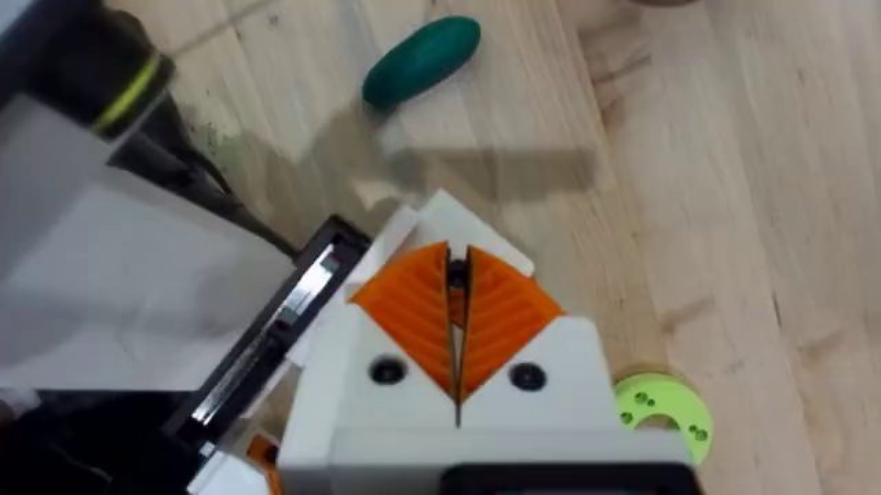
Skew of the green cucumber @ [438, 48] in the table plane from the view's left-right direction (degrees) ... 33
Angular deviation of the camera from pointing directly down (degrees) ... 9
